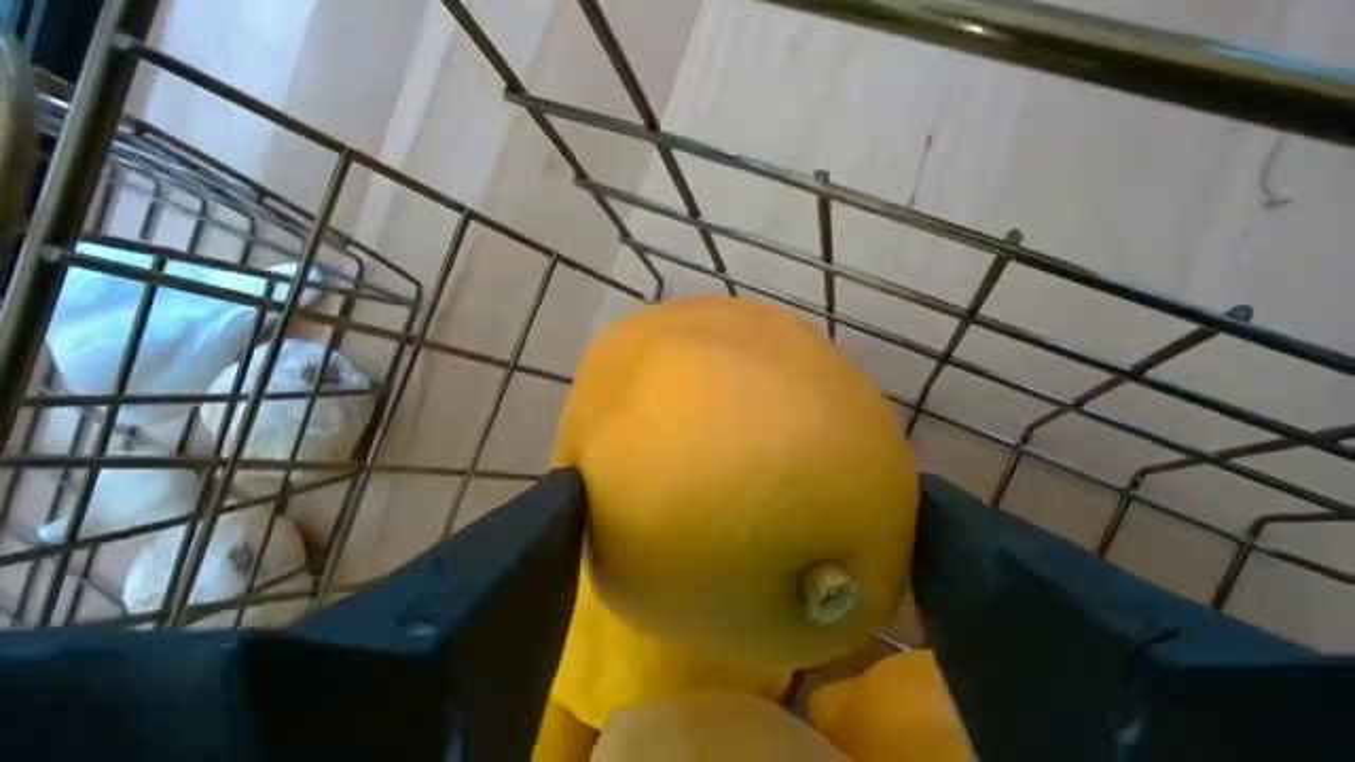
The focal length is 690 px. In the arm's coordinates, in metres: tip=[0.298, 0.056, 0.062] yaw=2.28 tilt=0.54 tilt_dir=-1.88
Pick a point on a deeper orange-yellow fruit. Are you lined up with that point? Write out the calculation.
Deeper orange-yellow fruit: at (731, 441)
Spot straight below the gripper: (747, 507)
Error right in the image ≈ 0.003 m
Error up in the image ≈ 0.010 m
Image right, in the arm's axes = (cos(yaw), sin(yaw)) = (cos(2.28), sin(2.28)) = (-0.651, 0.759)
Image up, in the arm's axes = (-sin(yaw), cos(yaw)) = (-0.759, -0.651)
Move = error right * image right + error up * image up = 0.003 * (-0.651, 0.759) + 0.010 * (-0.759, -0.651) = (-0.010, -0.004) m
New position = tip + move = (0.298, 0.056) + (-0.010, -0.004) = (0.288, 0.052) m
Distance to move = sqrt((-0.010)^2 + (-0.004)^2) = 0.011 m
Lined up (within 0.02 m)? 0.011 < 0.02, so yes
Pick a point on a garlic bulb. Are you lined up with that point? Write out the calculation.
Garlic bulb: at (341, 413)
Spot straight below the gripper: (747, 507)
Error right in the image ≈ -0.144 m
Error up in the image ≈ 0.022 m
Image right, in the arm's axes = (cos(yaw), sin(yaw)) = (cos(2.28), sin(2.28)) = (-0.651, 0.759)
Image up, in the arm's axes = (-sin(yaw), cos(yaw)) = (-0.759, -0.651)
Move = error right * image right + error up * image up = -0.144 * (-0.651, 0.759) + 0.022 * (-0.759, -0.651) = (0.077, -0.124) m
New position = tip + move = (0.298, 0.056) + (0.077, -0.124) = (0.375, -0.068) m
Distance to move = sqrt(0.077^2 + (-0.124)^2) = 0.146 m
Lined up (within 0.02 m)? 0.146 >= 0.02, so no
